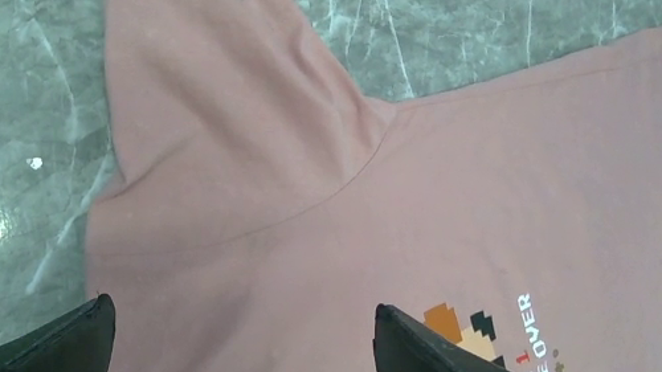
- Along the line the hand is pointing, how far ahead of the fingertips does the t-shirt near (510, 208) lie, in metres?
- The t-shirt near (510, 208) is 0.212 metres ahead.
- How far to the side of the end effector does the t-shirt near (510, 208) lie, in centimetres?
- That's 20.2 centimetres to the right.
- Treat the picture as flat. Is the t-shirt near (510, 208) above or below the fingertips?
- In the picture, the t-shirt near (510, 208) is above the fingertips.
